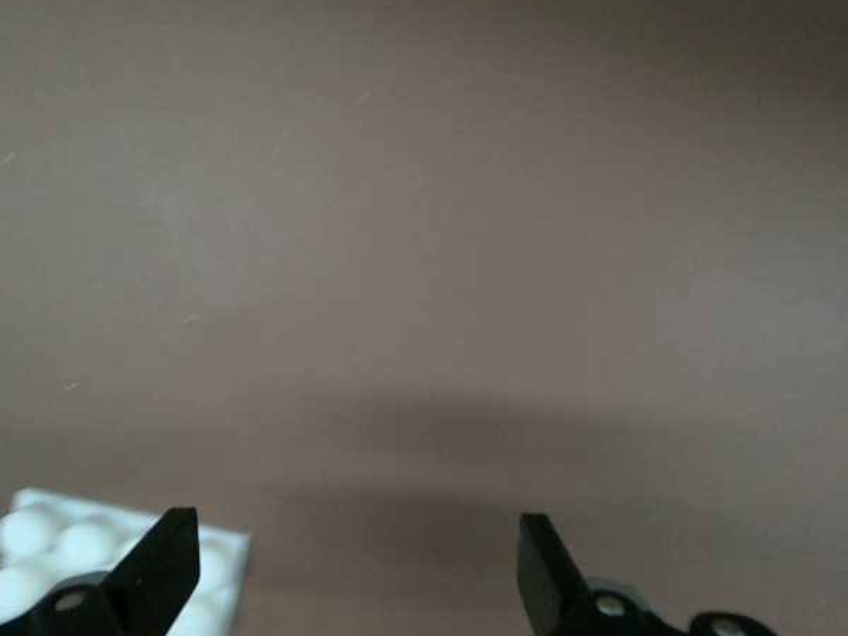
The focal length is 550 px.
Operator: how much do we shift the wrist sideways to center the fingers on the block
Reply in plain English.
Robot: Approximately 17.7 cm left.
Operator: Which one, up or down in the camera frame, makes the tool point straight at the block? Reply in plain English.
Robot: Should be down.
Operator: Along the tool's pointing axis, how far past the tip is the block? Reply in plain English.
Robot: Approximately 12.7 cm.
